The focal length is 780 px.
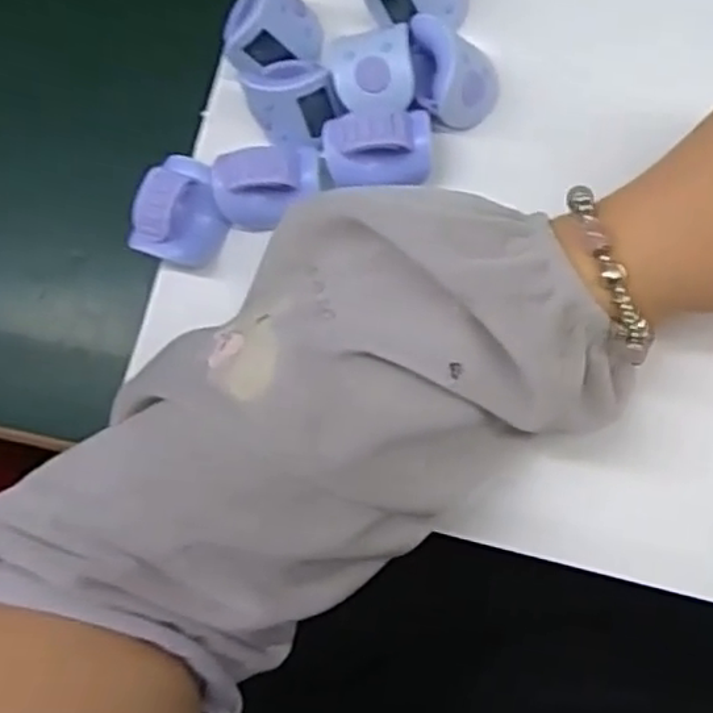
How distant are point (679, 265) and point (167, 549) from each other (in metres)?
0.178

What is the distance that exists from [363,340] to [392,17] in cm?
15.2

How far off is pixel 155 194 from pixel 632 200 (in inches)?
7.17

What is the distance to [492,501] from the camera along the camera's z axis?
288mm

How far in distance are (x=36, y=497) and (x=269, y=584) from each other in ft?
0.250

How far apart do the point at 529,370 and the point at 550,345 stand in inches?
0.40

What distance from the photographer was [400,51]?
30.8 cm

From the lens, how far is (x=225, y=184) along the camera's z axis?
32.6 centimetres

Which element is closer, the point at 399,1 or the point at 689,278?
the point at 689,278

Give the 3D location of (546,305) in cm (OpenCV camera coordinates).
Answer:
(5.8, -1.5, 23.3)

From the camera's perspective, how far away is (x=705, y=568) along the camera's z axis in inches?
10.81

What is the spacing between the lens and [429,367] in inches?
9.41

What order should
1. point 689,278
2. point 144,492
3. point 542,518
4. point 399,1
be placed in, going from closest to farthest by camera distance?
1. point 689,278
2. point 144,492
3. point 542,518
4. point 399,1

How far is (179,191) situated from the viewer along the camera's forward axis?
1.082 feet

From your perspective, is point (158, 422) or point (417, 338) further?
point (158, 422)

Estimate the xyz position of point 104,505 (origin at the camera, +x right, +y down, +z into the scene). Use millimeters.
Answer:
(-74, 47, 264)

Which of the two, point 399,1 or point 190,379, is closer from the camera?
point 190,379

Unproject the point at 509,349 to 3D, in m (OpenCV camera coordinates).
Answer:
(0.046, -0.002, 0.230)

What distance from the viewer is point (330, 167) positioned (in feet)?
1.046

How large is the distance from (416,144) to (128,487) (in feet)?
0.528

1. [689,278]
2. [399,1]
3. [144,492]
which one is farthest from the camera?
[399,1]

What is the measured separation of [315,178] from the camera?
0.323 metres

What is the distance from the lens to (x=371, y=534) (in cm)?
26.3
